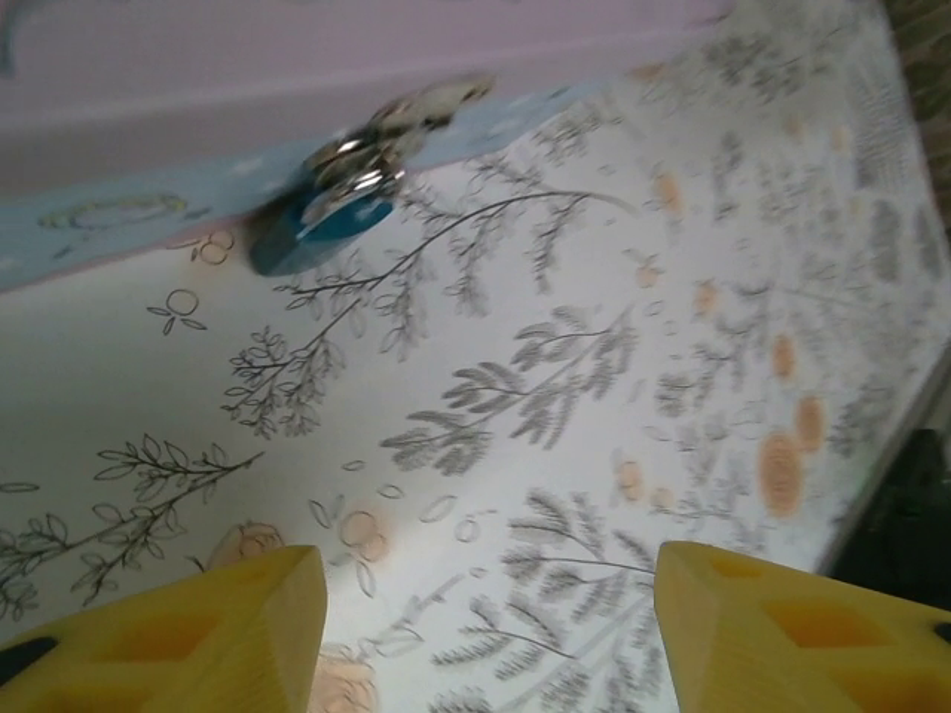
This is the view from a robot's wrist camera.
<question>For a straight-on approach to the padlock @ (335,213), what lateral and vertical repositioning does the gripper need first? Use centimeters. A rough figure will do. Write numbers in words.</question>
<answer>three centimetres left; five centimetres up</answer>
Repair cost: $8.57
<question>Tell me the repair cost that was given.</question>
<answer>The repair cost is $8.57.</answer>
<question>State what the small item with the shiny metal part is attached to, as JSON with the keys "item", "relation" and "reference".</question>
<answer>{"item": "blue padlock", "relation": "on the side of", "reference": "pink and light blue case"}</answer>
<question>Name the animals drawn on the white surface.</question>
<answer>No animals; it shows leafy sprigs and round shapes</answer>
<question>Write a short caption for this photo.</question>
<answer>Gripper above a leaf-patterned surface</answer>
